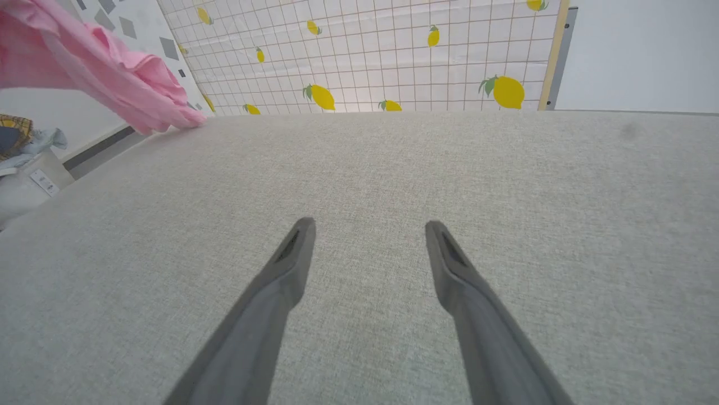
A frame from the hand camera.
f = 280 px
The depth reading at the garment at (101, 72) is 34.2 cm.
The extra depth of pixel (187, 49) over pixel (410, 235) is 84.0 cm.
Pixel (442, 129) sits 31.0 cm from the camera.
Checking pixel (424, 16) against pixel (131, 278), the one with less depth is pixel (131, 278).
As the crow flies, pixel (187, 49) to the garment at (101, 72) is 86.4 cm.
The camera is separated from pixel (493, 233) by 18.1 cm.
